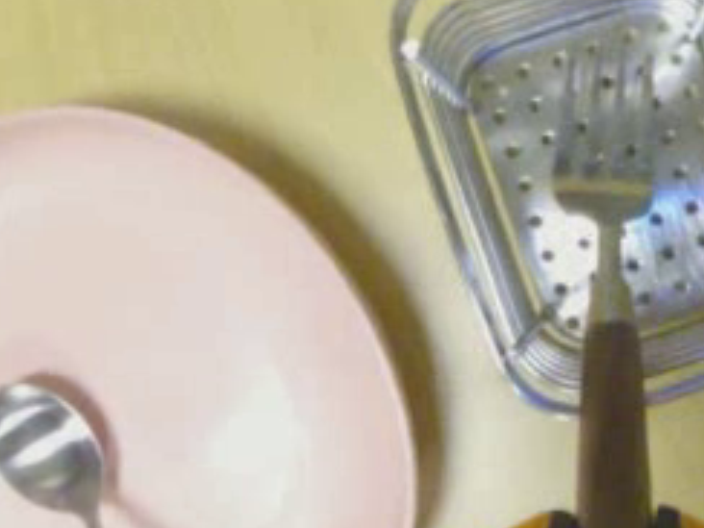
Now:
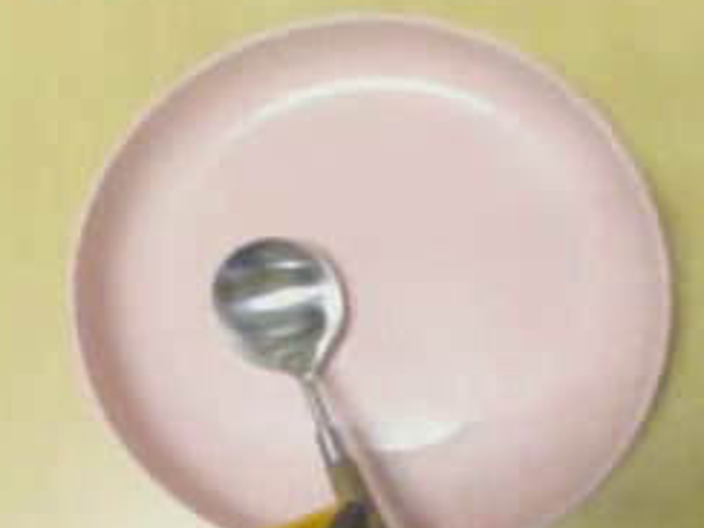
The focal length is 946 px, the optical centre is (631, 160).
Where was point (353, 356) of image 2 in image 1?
[134, 474]
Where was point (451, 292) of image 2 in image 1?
[202, 396]
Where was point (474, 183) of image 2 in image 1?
[181, 266]
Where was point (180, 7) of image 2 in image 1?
out of view
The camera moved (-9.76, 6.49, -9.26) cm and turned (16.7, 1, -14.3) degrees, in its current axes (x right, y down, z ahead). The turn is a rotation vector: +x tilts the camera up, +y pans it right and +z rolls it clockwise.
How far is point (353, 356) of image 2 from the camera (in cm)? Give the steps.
Match in image 1: (134, 474)
Lens distortion: too large to triangulate
Estimated depth ≈ 30.5 cm
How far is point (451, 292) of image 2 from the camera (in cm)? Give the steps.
Match in image 1: (202, 396)
Lens distortion: too large to triangulate
Estimated depth ≈ 31.9 cm
